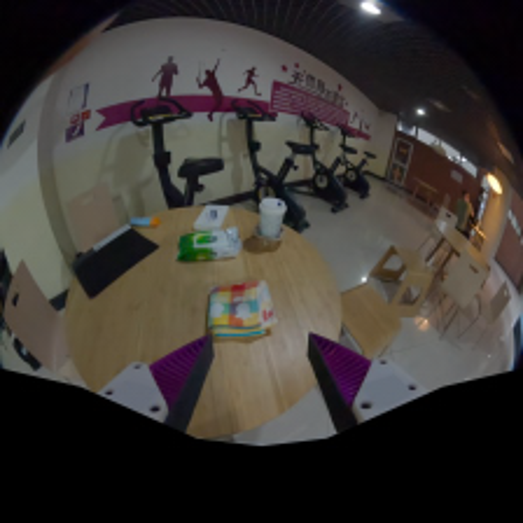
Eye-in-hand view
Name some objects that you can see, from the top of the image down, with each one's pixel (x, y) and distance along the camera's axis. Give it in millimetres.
- black exercise bike: [166, 110], 1172 mm
- black exercise bike: [353, 178], 3980 mm
- black exercise bike: [267, 183], 2164 mm
- black exercise bike: [325, 185], 3157 mm
- white paper cup: [272, 211], 648 mm
- green wet wipes pack: [197, 246], 632 mm
- black folder: [96, 269], 520 mm
- wooden chair: [414, 272], 1303 mm
- colorful checkered cloth: [236, 311], 448 mm
- wooden chair: [370, 321], 941 mm

